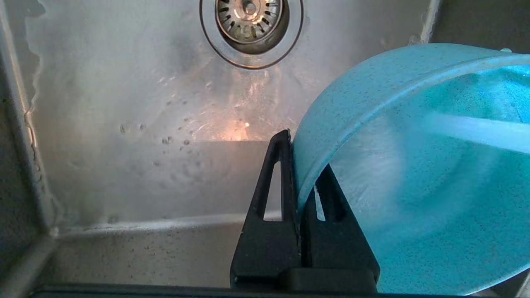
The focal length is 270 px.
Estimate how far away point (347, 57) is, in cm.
37.0
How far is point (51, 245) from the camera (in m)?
0.32
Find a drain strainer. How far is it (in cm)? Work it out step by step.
Location: (247, 17)
Opposite edges: (217, 21), (278, 21)
Size in the image = 278 - 217 = 61 px
Physical size ~ 7.3 cm
Distance from the camera = focal length * physical size / size in the image = 270 * 7.3 / 61 = 32.3 cm
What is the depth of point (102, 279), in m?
0.29
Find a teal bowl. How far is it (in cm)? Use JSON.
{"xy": [415, 125], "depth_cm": 14.2}
